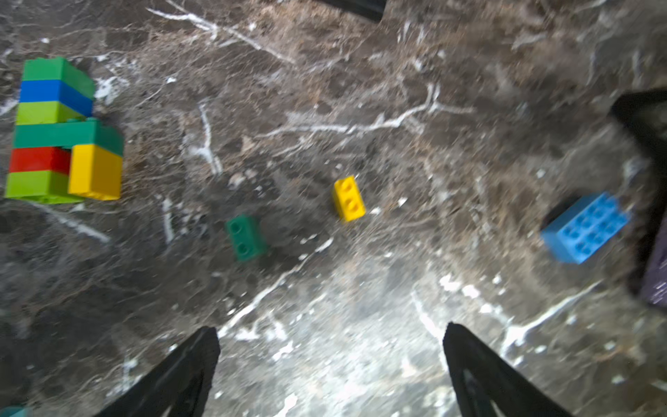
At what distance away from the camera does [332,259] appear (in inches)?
8.64

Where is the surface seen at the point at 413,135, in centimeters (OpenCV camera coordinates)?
(8.9, -6.5, 24.3)

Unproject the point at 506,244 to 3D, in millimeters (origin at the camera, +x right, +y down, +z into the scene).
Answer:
(176, 39, 229)

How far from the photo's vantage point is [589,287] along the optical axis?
0.743 feet

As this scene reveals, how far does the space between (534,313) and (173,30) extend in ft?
1.478

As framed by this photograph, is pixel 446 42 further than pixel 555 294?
Yes

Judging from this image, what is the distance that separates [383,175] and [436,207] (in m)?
0.060

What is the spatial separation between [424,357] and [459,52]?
11.76 inches

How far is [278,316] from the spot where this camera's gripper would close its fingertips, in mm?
130

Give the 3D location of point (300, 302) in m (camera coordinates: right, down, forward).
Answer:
(-0.024, 0.085, 0.212)

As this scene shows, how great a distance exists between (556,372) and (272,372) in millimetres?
256

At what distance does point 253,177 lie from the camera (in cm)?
22.8

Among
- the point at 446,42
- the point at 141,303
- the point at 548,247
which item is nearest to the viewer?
the point at 141,303

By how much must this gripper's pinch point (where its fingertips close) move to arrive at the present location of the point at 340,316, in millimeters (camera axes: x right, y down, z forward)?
(12, 46, 116)

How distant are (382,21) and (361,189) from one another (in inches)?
7.24

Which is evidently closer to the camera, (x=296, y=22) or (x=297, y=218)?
(x=297, y=218)

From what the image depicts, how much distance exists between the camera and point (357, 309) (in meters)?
0.213

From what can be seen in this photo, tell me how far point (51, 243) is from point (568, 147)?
516 millimetres

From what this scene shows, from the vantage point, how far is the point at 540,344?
0.707 feet

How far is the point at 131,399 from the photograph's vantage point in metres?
0.060

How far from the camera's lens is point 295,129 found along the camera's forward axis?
23.8 centimetres

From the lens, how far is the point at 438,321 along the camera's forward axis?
0.215m

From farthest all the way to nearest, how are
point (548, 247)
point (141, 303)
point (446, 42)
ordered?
point (446, 42) > point (548, 247) > point (141, 303)

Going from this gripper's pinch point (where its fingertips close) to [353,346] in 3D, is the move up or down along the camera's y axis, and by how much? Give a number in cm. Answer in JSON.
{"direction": "down", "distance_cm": 7.0}

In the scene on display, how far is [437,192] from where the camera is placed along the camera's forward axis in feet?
0.770

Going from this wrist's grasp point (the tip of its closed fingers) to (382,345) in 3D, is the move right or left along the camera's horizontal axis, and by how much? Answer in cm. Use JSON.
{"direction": "right", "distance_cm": 4.9}
